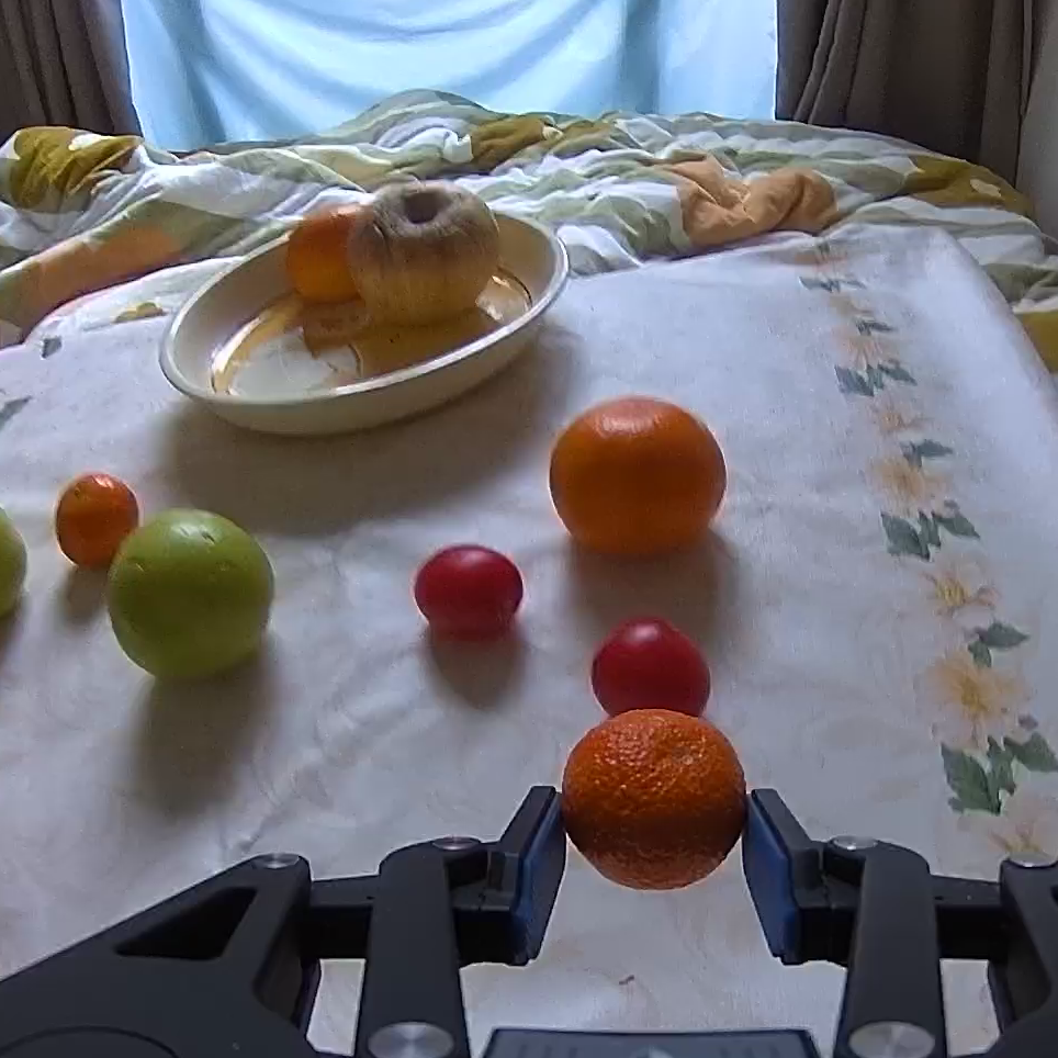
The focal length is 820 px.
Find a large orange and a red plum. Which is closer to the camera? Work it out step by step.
Large orange: pixel (637, 474), depth ≈ 24.6 cm
Red plum: pixel (651, 665), depth ≈ 21.5 cm
Compare the depths: 21.5 < 24.6
Closer to the camera: red plum
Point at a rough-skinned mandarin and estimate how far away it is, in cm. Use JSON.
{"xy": [654, 799], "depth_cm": 12.9}
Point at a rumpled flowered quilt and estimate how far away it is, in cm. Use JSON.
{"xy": [87, 192], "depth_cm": 82.6}
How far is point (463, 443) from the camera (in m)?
0.312
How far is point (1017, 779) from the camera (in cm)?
21.1
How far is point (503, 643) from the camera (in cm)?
24.8
